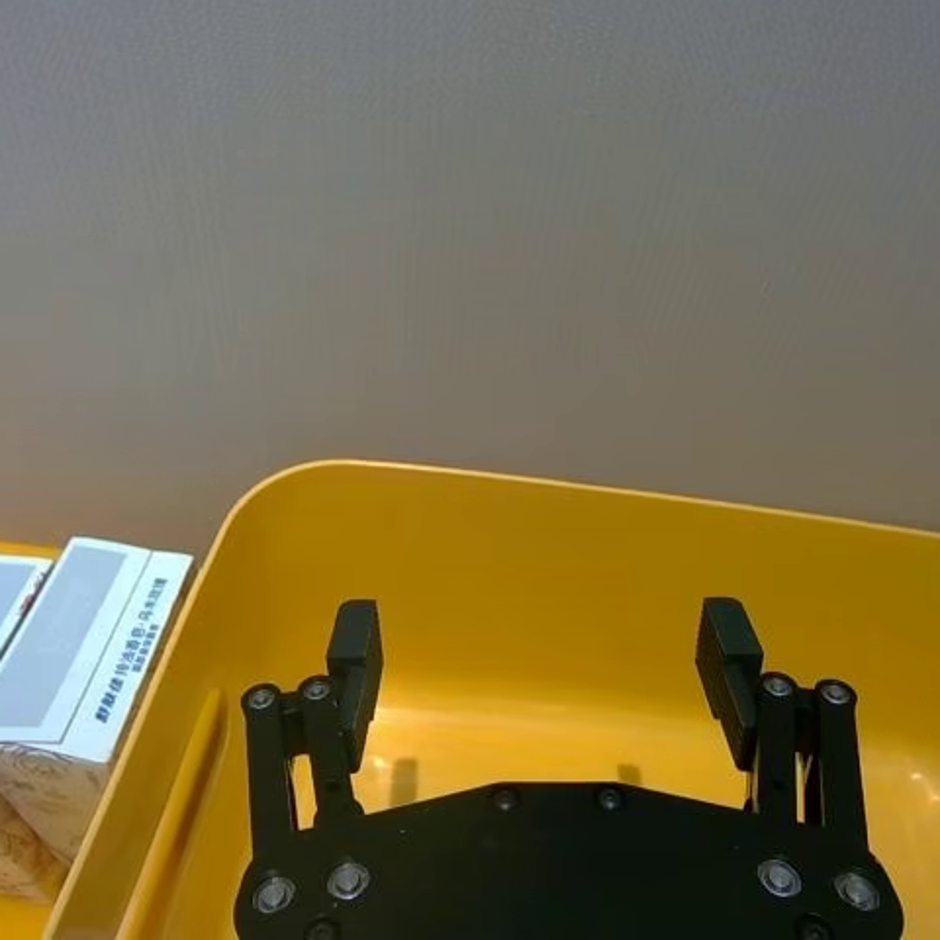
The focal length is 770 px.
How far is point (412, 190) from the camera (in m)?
0.178
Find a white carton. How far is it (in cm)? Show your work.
Location: (46, 725)
Edges: (13, 803), (123, 546)
Size in the image = √((123 − 13)² + (803 − 546)²) = 280 px
Physical size ≈ 6.9 cm
Distance from the camera = focal length × physical size ÷ size in the image = 770 × 6.9 ÷ 280 = 19.0 cm
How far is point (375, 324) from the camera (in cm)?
20.5
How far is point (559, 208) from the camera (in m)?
0.178
